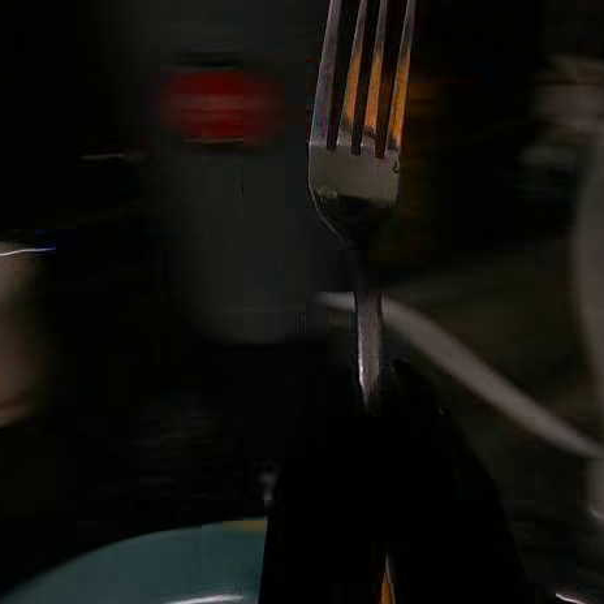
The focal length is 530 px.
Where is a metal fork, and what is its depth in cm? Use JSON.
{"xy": [357, 126], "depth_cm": 12.3}
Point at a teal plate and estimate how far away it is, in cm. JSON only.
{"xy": [184, 576], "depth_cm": 21.0}
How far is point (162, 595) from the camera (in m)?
0.206
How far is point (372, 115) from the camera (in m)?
0.124
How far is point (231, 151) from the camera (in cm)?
27.9
